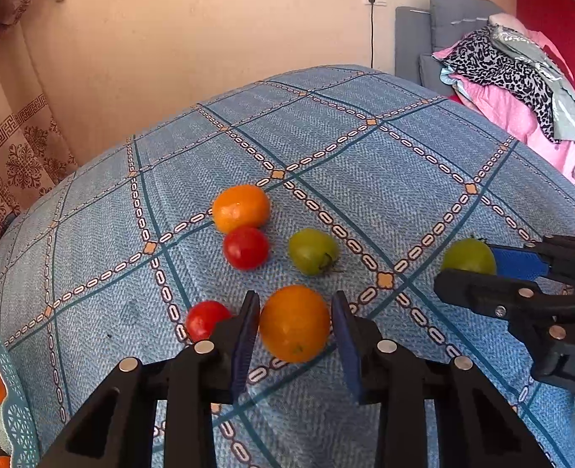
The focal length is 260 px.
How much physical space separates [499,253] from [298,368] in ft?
0.430

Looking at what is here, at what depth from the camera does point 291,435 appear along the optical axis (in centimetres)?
10.1

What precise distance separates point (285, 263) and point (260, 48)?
3.421 ft

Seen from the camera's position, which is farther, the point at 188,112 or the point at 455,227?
the point at 188,112

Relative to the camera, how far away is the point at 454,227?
16.7 centimetres

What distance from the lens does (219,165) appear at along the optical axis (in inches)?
9.54

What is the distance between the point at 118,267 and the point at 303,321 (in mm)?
163

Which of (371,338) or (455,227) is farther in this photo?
(455,227)

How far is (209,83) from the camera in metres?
0.863

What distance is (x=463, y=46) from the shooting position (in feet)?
2.833

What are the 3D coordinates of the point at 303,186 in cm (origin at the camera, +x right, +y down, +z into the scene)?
(1.3, -4.0, 21.3)

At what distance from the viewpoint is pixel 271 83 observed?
15.48 inches

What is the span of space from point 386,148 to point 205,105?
0.994 feet

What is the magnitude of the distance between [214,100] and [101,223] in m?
0.285

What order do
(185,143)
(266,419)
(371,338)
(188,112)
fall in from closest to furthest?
1. (371,338)
2. (266,419)
3. (185,143)
4. (188,112)

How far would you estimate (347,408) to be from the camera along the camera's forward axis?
0.352 feet

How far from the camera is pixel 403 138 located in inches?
9.25

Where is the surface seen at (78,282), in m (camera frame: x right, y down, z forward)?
(-0.184, 0.042, 0.167)

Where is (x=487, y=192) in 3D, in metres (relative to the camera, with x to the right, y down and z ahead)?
(0.178, -0.037, 0.178)

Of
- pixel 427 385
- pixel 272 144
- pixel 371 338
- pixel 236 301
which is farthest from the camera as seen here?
pixel 272 144

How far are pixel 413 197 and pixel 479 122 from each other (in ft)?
0.707

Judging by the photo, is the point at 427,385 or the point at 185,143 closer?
the point at 427,385

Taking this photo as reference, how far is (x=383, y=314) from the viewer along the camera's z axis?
13.8 centimetres
